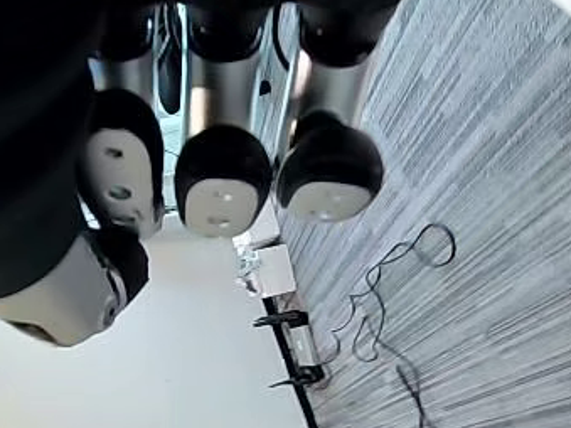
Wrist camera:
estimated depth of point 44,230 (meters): 0.067
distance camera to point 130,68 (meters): 0.101
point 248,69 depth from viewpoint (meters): 0.111
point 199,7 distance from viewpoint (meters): 0.086
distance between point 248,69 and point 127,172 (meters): 0.034
